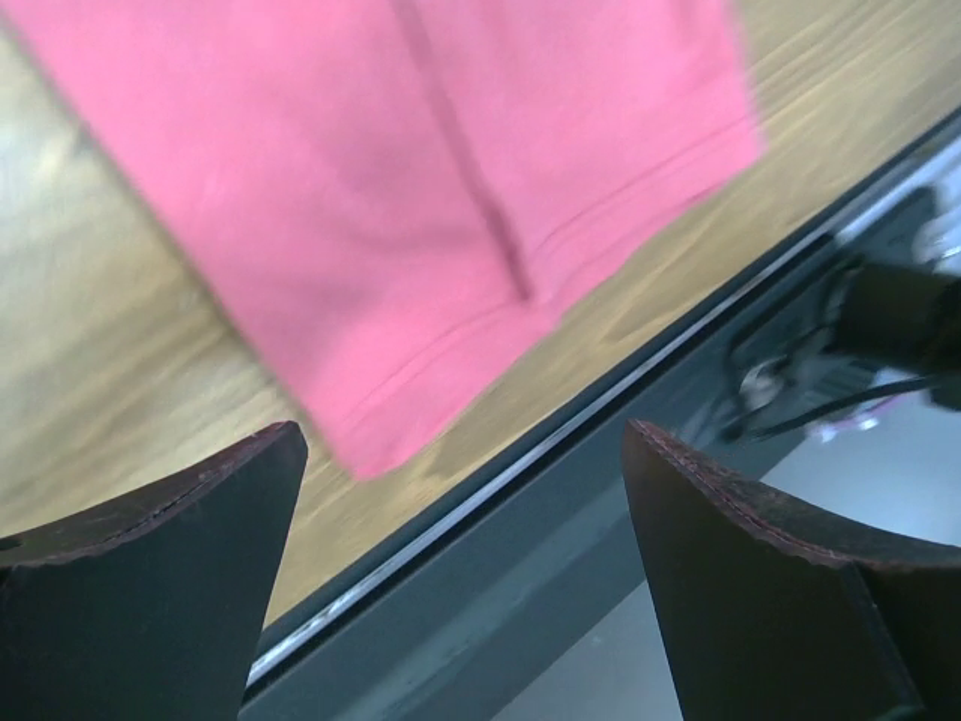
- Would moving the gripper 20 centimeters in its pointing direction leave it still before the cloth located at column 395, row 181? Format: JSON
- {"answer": false}
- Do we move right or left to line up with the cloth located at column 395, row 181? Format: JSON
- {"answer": "left"}
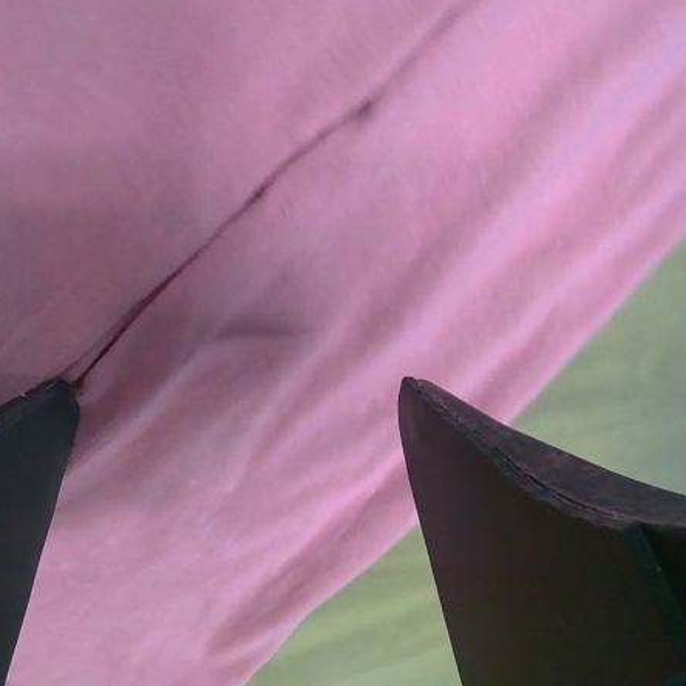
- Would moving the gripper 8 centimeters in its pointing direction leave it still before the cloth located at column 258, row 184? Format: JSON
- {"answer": false}
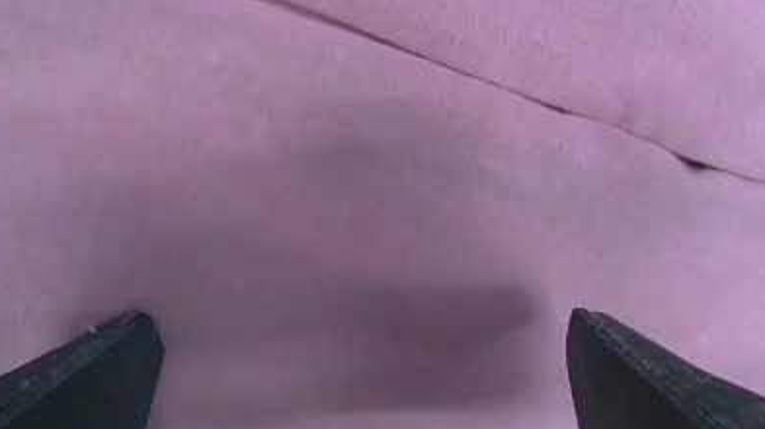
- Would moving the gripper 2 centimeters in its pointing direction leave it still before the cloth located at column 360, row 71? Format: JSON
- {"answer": true}
